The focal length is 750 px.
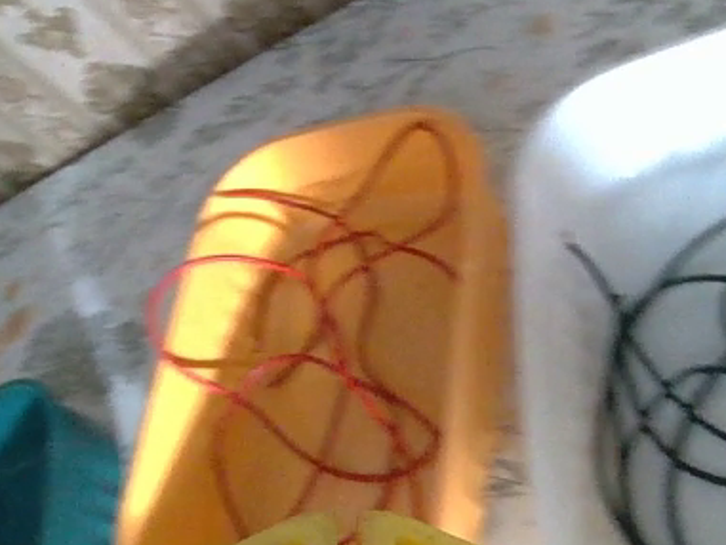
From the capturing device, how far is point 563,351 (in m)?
0.309

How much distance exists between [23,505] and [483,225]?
34.8cm

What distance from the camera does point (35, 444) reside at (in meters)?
0.468

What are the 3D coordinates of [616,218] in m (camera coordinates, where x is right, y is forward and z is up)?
(0.115, 0.341, 0.025)

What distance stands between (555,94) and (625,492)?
0.210 m

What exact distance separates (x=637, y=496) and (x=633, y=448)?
0.059 ft

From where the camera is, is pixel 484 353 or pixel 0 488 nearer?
pixel 484 353

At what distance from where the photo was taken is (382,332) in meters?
0.380

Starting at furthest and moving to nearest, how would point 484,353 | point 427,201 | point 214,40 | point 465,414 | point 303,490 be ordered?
point 214,40 > point 427,201 > point 303,490 > point 484,353 > point 465,414

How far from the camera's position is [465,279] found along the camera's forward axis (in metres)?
0.294

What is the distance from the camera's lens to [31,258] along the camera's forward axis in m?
0.593

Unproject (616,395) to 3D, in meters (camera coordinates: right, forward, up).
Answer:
(0.102, 0.304, -0.050)

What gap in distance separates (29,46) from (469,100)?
1.114ft

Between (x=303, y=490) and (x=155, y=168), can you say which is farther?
(x=155, y=168)

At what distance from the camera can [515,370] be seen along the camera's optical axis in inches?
13.37

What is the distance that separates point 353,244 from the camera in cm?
41.4

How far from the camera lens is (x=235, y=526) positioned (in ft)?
1.191

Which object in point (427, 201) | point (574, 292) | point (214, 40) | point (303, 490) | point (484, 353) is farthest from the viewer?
point (214, 40)

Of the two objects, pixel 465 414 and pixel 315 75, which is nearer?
pixel 465 414

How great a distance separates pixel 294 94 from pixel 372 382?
23.2 cm

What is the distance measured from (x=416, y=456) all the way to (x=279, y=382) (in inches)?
3.72

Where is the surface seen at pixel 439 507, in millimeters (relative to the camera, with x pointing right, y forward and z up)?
(26, 256, -81)

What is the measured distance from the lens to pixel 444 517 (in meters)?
0.255
